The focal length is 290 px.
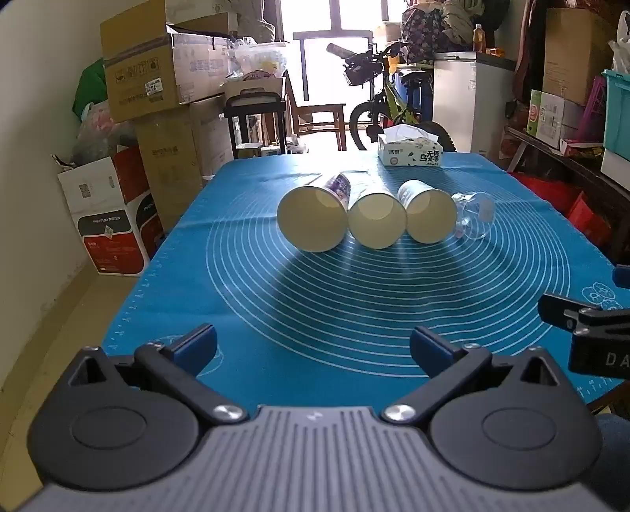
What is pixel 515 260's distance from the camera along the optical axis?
30.5 cm

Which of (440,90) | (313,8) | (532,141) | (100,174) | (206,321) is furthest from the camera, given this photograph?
(313,8)

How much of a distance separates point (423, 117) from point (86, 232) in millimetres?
2206

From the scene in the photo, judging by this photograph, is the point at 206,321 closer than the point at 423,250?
Yes

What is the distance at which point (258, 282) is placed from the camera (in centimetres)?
30.6

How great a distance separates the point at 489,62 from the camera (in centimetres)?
104.6

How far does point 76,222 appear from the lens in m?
0.926

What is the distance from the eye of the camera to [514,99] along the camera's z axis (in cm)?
107.4

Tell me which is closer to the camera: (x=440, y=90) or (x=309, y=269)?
(x=309, y=269)

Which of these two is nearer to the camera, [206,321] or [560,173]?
[206,321]

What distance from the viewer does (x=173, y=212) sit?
0.975 m

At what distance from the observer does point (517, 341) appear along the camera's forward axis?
21.2cm

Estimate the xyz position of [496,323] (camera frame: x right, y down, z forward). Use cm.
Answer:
(16.9, 6.2, 23.3)

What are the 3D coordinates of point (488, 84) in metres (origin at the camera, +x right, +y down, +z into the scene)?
(0.880, -0.890, 1.119)

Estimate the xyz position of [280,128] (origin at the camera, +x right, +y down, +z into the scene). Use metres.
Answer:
(-0.117, -0.413, 0.875)

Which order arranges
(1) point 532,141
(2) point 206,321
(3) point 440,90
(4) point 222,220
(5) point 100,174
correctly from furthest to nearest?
(3) point 440,90 > (1) point 532,141 > (5) point 100,174 > (4) point 222,220 > (2) point 206,321

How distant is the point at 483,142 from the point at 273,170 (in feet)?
4.244

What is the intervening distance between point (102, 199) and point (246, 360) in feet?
3.310

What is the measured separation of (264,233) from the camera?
38.8cm

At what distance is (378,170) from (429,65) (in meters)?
1.672

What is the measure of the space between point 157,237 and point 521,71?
1.773m

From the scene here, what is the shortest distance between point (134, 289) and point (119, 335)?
75 millimetres

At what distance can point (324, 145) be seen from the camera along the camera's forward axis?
2.137 m
